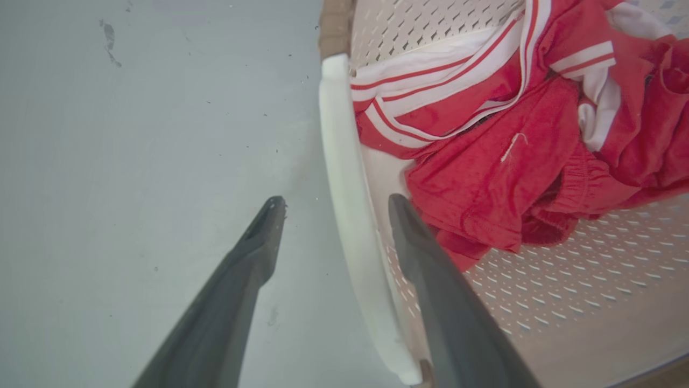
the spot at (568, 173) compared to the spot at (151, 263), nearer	The spot at (568, 173)
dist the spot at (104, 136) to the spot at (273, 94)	17.6 cm
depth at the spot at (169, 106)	25.2 cm
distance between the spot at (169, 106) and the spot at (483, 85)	29.3 cm
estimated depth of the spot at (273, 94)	25.3 cm
